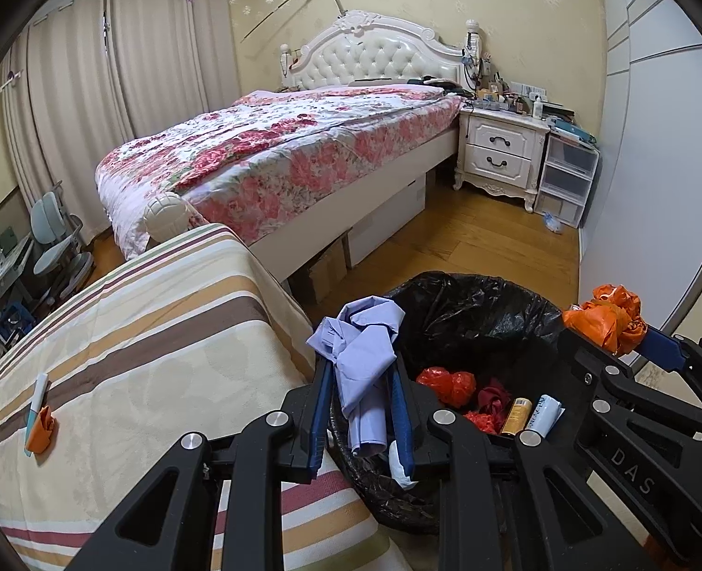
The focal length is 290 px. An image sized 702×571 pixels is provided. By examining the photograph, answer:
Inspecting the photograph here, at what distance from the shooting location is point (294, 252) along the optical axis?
0.837 meters

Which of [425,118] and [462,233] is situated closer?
[425,118]

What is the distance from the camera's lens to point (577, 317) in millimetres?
112

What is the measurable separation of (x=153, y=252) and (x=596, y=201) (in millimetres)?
1837

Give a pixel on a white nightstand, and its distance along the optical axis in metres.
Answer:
(500, 153), 1.368 metres

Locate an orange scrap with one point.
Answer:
(42,428)

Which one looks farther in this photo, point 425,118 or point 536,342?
point 425,118

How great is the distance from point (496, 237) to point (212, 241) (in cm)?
136.8

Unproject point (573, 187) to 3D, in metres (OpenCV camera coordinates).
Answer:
(1.302, -0.589, 1.229)

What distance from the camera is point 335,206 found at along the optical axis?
899 millimetres

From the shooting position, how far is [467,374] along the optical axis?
30.7 cm

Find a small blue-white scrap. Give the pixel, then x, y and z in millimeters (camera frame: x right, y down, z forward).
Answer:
[552, 223], at (1168, -372, 1332)

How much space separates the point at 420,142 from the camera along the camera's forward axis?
1168 mm

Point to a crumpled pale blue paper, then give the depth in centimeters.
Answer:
[363, 349], 11.1 centimeters

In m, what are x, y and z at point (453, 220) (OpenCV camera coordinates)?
(0.548, -0.351, 1.438)

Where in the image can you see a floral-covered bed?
[281,153]

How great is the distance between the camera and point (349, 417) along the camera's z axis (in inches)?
3.94

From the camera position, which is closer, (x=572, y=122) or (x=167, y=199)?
(x=167, y=199)

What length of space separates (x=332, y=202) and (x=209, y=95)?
2.608 metres

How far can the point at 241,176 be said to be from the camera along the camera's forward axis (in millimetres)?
585

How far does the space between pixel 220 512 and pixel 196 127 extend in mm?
2048

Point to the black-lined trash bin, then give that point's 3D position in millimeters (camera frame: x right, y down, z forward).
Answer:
(477,307), at (144, 24, 303)

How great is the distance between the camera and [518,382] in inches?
11.12
